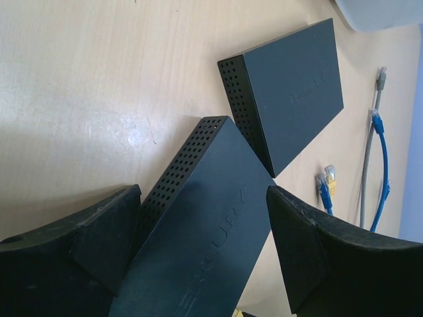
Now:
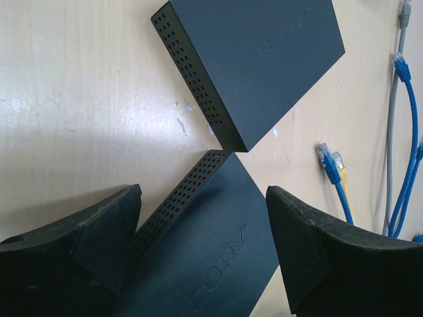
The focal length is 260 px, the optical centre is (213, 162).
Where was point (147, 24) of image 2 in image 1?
[214, 66]
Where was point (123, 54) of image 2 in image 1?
[196, 87]
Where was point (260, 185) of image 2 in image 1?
hidden
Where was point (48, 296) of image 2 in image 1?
on the gripper
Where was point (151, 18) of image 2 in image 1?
[218, 62]
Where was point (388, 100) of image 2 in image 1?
[365, 147]
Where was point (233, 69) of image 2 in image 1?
[274, 110]
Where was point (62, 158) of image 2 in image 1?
[145, 164]
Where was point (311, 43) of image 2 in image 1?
[323, 97]
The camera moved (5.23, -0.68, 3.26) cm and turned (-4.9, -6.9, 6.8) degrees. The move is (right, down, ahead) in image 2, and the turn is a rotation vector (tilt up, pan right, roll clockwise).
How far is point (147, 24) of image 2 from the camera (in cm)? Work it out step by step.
Match in image 1: (214, 66)
Lens distortion: small
Without the rotation = (214, 66) rotated by (4.9, 6.9, -6.8) degrees = (233, 38)
Disparity in x = 233 - 147 = 86 px
Pixels from centre = 233 - 213 = 20 px
Depth = (focal length * move right - pixels from centre * move ahead) / disparity = (260 * 5.23 - 20 * 3.26) / 86 = (1359.8 - 65.2) / 86 = 1294.6 / 86 = 15.1 cm
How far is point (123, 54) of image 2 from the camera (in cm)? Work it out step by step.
Match in image 1: (196, 87)
Lens distortion: small
Without the rotation = (196, 87) rotated by (4.9, 6.9, -6.8) degrees = (217, 63)
Disparity in x = 217 - 123 = 94 px
Pixels from centre = 217 - 213 = 4 px
Depth = (focal length * move right - pixels from centre * move ahead) / disparity = (260 * 5.23 - 4 * 3.26) / 94 = (1359.8 - 13.04) / 94 = 1346.76 / 94 = 14.3 cm
